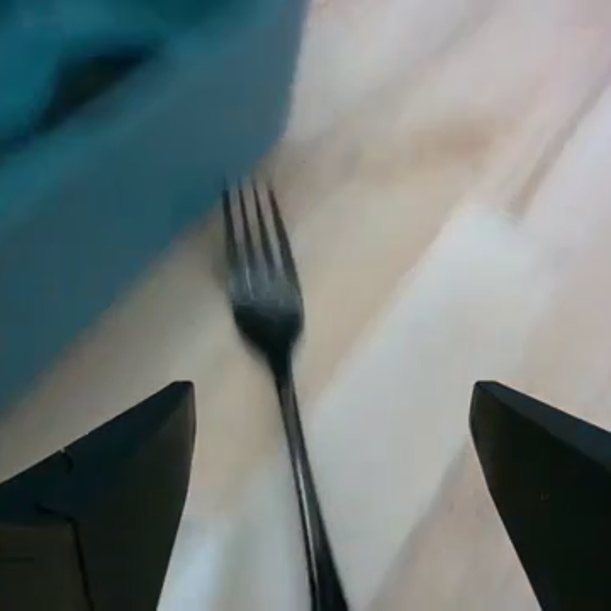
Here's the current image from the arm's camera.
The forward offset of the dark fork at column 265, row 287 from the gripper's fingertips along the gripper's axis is 7.8 cm.
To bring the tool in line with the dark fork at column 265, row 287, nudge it left.
